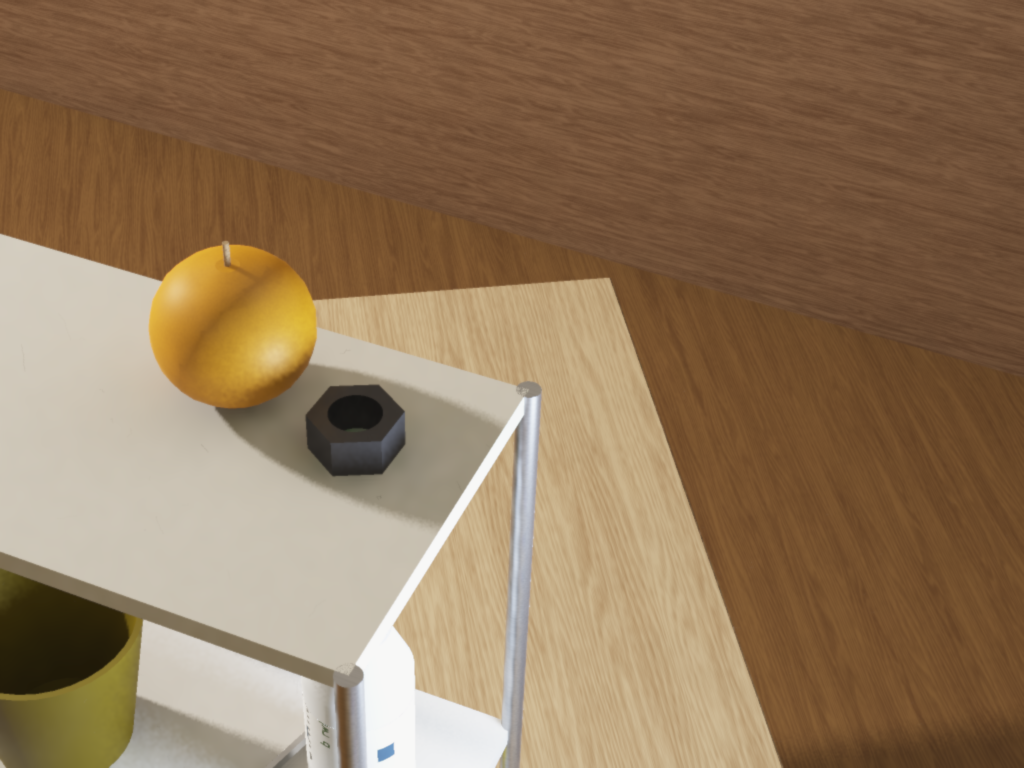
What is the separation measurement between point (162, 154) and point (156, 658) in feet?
8.878

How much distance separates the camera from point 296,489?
24.05 inches

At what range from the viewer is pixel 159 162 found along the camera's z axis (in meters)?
3.377

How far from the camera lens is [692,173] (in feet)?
9.760

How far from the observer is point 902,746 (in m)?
2.322

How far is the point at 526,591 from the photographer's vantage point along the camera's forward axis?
2.392 ft

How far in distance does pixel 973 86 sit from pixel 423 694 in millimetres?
2103

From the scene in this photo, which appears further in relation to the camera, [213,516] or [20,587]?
[20,587]

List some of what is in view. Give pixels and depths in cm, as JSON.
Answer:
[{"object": "nut", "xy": [354, 414], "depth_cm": 63.2}]

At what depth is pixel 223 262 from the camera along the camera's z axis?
2.026ft

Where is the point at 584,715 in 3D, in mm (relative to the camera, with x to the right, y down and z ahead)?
(59, 268, 1341)

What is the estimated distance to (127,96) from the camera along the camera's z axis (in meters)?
3.433

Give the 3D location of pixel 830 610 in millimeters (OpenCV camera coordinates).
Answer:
(482, 343, 2511)

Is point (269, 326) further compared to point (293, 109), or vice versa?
point (293, 109)

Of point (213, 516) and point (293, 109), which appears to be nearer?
point (213, 516)

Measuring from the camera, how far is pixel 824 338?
9.880 ft

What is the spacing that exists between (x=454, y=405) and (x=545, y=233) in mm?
2565
